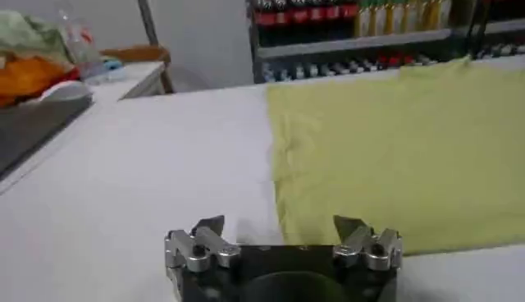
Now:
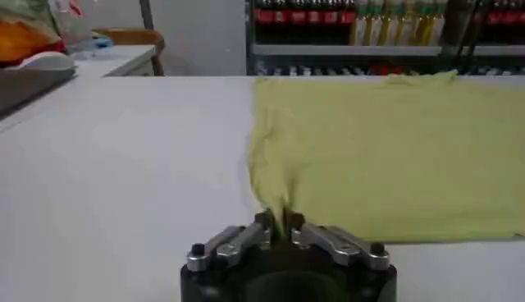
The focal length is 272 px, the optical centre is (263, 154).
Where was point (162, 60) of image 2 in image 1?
[170, 73]
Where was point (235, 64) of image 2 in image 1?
[242, 70]
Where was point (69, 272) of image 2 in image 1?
out of view
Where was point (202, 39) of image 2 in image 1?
[206, 49]
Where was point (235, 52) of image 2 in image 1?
[240, 58]
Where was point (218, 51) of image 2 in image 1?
[223, 58]
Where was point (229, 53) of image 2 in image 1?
[234, 60]
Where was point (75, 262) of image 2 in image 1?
out of view
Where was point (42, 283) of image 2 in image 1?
out of view
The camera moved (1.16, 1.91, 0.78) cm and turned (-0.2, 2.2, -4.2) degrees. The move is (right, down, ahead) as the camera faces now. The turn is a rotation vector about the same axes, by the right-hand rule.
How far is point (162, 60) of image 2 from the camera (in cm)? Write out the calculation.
Match in image 1: (170, 73)
Lens distortion: small
Without the rotation = (170, 73) rotated by (0.2, -2.2, 4.2) degrees = (164, 64)
Parallax in y = 64 - 60 = 4 px, too small to triangulate
Estimated depth ≈ 182.0 cm
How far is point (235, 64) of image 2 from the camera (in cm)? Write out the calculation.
Match in image 1: (242, 70)
Lens distortion: small
Without the rotation = (242, 70) rotated by (0.2, -2.2, 4.2) degrees = (238, 67)
Parallax in x = 238 - 235 = 3 px, too small to triangulate
Estimated depth ≈ 185.1 cm
